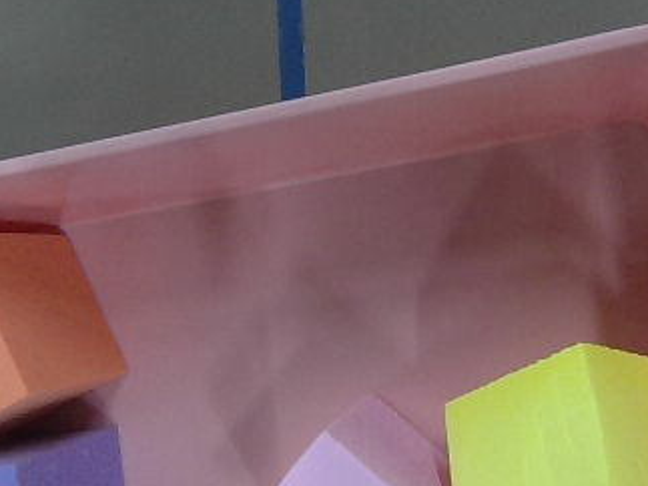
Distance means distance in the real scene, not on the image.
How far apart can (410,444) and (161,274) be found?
12.1 centimetres

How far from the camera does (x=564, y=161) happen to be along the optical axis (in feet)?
1.069

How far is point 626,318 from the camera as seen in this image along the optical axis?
1.051 feet

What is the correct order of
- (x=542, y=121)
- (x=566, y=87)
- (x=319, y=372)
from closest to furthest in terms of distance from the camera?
(x=566, y=87) → (x=542, y=121) → (x=319, y=372)

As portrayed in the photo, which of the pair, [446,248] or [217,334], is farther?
[217,334]

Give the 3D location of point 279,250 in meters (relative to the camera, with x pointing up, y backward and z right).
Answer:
(-0.003, -0.359, -0.017)

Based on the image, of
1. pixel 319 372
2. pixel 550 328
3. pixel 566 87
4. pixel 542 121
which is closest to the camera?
pixel 566 87

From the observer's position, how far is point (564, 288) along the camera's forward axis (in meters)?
0.327

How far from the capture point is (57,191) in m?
0.320

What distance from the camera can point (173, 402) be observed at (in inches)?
14.75

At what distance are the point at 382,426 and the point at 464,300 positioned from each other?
0.055m

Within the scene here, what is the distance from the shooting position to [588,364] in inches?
9.87

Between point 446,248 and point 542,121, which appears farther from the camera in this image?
point 446,248

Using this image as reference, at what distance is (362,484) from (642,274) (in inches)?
4.87

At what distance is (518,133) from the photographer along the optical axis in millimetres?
325

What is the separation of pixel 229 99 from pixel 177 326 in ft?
0.300

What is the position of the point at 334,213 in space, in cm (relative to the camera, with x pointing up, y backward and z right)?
(1.1, -35.2, 0.4)

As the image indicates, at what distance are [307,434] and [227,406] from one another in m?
0.034

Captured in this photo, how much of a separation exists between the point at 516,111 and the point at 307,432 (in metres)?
0.150

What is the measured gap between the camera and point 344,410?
0.352 metres

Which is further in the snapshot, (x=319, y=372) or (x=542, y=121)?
(x=319, y=372)

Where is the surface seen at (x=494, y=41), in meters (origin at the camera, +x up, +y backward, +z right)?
(0.074, -0.335, 0.062)

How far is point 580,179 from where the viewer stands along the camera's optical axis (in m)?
0.324
